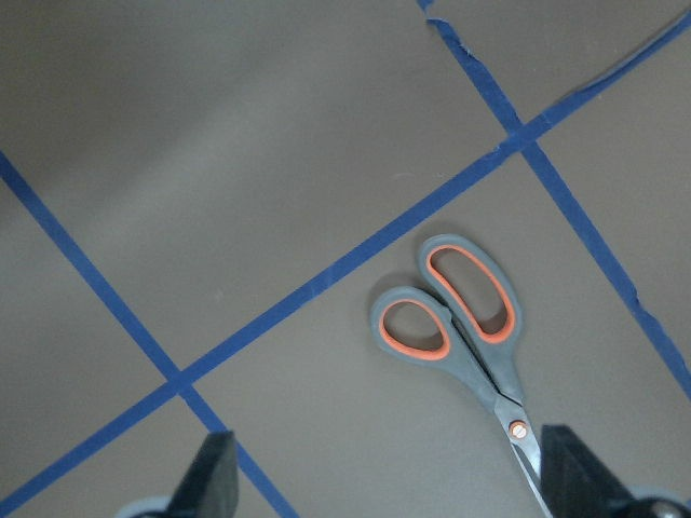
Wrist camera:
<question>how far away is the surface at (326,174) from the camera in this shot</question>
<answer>I'd say 0.28 metres.</answer>
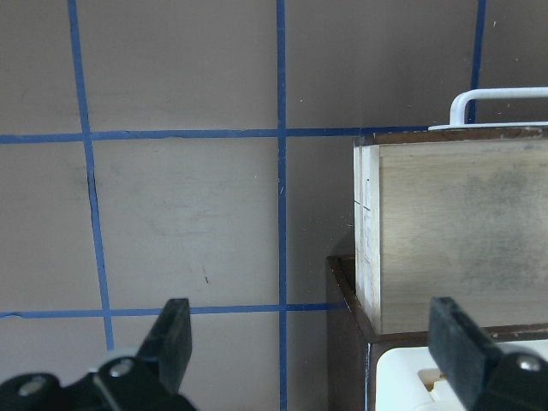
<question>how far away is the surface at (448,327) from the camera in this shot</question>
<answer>I'd say 0.13 metres.</answer>
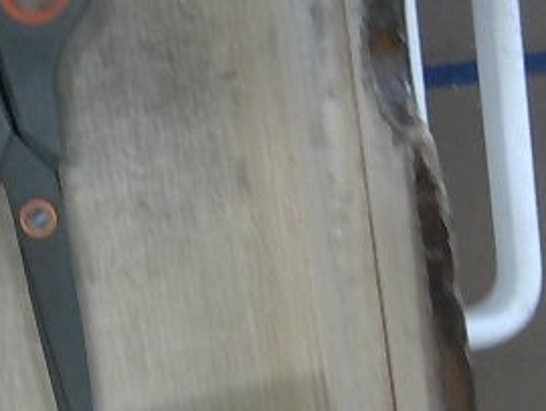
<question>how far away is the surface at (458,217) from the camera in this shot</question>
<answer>I'd say 0.41 metres.</answer>
